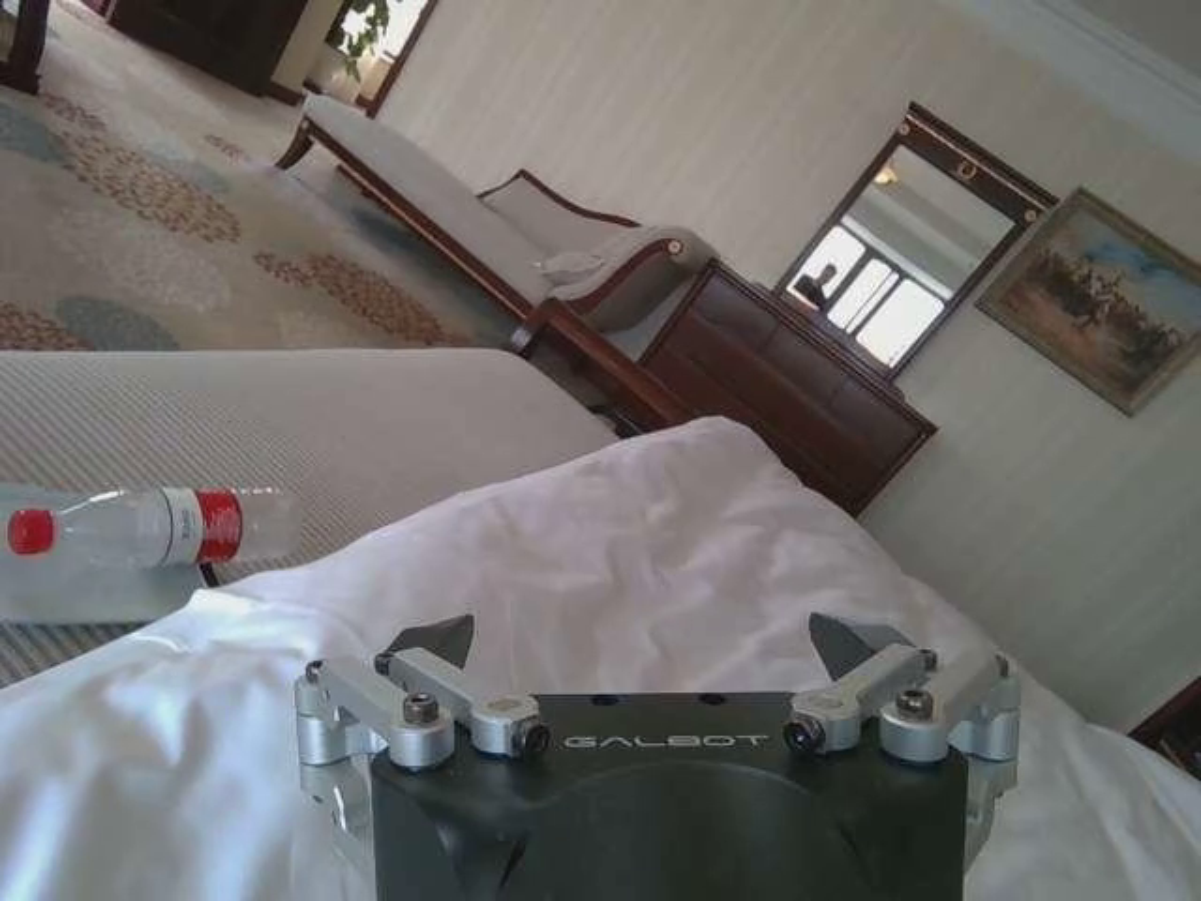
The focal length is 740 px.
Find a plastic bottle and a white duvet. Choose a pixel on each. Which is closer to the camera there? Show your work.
Plastic bottle: pixel (160, 526), depth ≈ 56.5 cm
White duvet: pixel (665, 562), depth ≈ 76.3 cm
Compare the depths: 56.5 < 76.3
Closer to the camera: plastic bottle
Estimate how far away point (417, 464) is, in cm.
101.6
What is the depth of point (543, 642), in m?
0.502
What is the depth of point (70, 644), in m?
0.500
